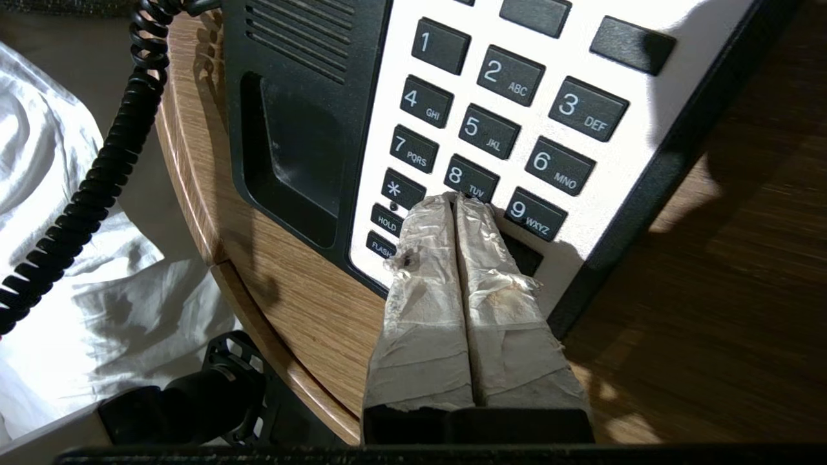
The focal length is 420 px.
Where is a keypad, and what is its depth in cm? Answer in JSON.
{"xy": [509, 76], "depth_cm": 9.6}
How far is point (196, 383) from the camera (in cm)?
49.0
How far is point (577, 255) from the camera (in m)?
0.107
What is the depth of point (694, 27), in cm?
7.5
